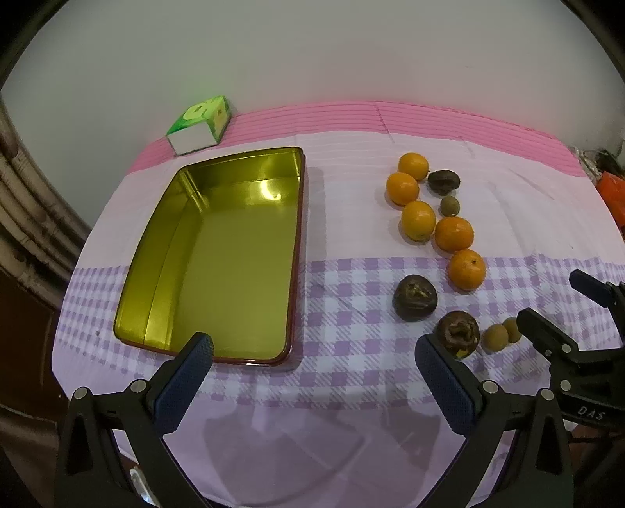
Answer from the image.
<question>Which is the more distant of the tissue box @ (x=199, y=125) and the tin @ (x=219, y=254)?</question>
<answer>The tissue box is further.</answer>
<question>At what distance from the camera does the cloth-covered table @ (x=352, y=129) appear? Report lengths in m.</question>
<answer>Depth: 0.36 m.</answer>
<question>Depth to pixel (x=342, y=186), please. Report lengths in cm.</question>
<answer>Somewhere near 28 cm.</answer>
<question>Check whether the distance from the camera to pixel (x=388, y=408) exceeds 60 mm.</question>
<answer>yes</answer>
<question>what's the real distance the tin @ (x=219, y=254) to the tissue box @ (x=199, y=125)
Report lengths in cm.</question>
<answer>27 cm or so.</answer>
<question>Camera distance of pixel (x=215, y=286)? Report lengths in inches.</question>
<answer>I'd say 9 in.</answer>
